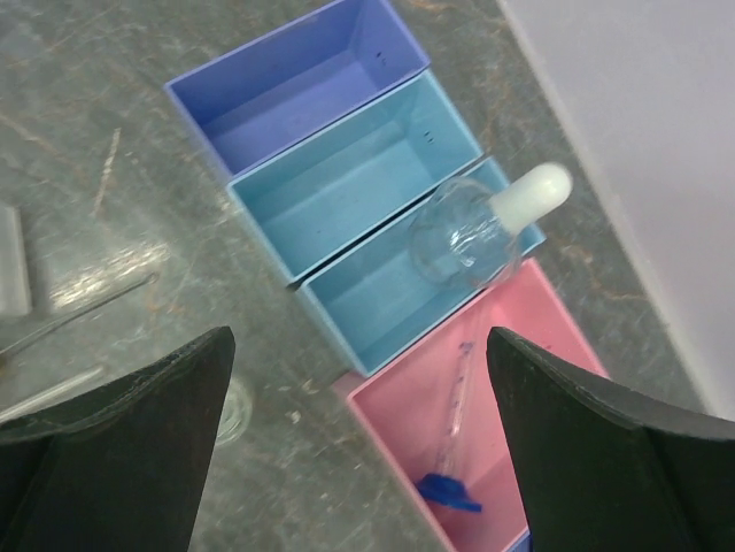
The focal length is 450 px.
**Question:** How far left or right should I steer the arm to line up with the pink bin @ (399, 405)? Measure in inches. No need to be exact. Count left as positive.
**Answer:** -1

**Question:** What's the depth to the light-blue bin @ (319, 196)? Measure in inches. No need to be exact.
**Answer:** 14

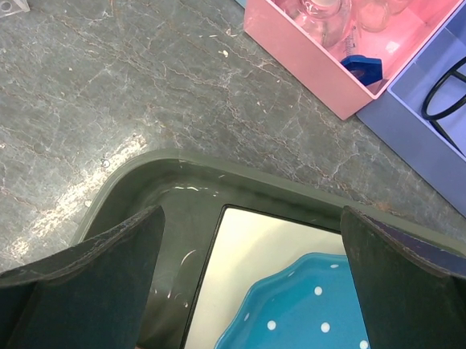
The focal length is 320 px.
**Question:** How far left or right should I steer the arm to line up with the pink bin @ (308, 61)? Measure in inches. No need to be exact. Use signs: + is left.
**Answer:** -2

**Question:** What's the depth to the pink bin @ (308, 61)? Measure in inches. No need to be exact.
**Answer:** 12

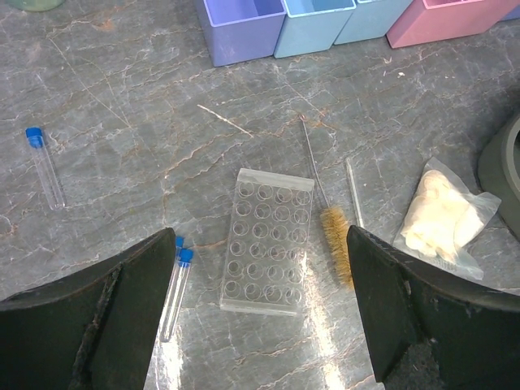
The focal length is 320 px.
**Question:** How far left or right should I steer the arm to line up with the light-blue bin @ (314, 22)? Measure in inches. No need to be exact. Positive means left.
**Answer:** -2

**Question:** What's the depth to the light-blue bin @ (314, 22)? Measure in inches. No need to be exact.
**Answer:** 13

